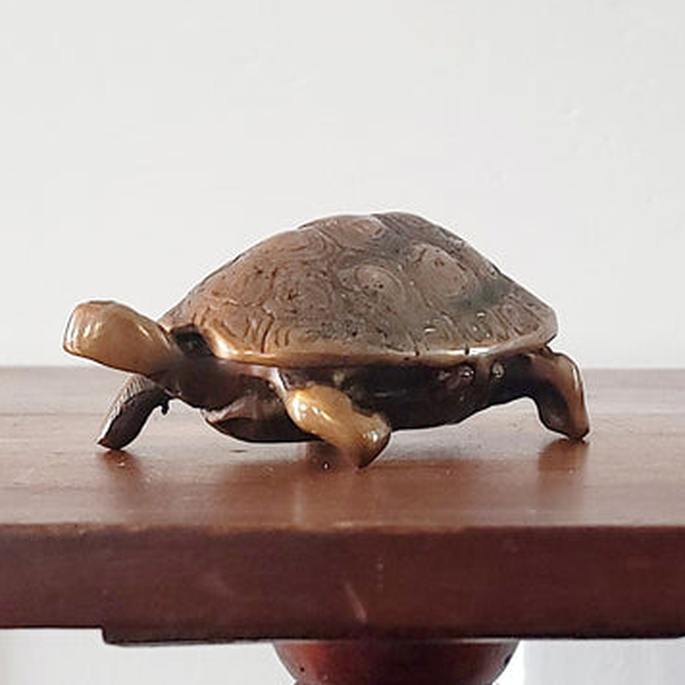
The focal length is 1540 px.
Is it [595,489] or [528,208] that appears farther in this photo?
[528,208]

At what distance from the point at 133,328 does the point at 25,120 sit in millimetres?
364

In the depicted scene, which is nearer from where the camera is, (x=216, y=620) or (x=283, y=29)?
(x=216, y=620)

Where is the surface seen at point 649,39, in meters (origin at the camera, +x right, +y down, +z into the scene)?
(0.15, -0.15, 0.75)

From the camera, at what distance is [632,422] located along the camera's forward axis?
51 centimetres

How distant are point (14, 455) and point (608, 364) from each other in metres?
0.38

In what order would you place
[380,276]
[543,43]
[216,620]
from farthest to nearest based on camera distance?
[543,43]
[380,276]
[216,620]

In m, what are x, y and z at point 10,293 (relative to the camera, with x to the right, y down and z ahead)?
(-0.16, -0.02, 0.76)

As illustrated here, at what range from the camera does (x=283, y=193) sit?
754 millimetres

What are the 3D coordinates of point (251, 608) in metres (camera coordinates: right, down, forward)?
(-0.02, 0.06, 0.33)

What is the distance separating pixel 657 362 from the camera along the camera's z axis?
752 millimetres

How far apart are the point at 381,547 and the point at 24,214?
0.48 meters

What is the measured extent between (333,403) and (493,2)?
39cm

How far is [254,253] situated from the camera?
461 mm

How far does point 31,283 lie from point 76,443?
1.03ft

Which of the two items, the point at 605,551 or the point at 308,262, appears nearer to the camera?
the point at 605,551

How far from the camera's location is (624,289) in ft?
2.47

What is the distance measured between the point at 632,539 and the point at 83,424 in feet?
0.76

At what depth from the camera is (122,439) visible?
0.45m

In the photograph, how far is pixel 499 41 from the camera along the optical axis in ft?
2.46

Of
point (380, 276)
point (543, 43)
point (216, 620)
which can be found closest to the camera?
point (216, 620)

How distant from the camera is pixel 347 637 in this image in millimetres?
328

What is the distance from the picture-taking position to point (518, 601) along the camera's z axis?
33 centimetres
